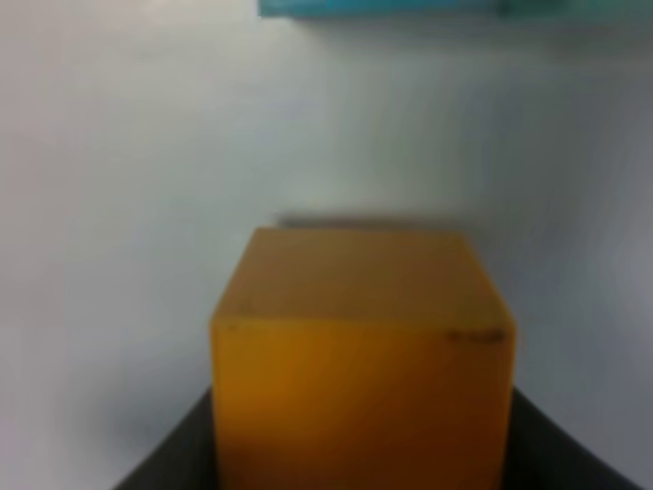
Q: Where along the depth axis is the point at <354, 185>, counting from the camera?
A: 5 in.
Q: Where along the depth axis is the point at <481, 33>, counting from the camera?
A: 5 in.
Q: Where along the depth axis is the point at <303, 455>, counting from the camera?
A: 4 in.
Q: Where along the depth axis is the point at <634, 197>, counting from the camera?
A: 5 in.
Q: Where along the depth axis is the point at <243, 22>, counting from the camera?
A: 5 in.
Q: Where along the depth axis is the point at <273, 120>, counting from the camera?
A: 5 in.
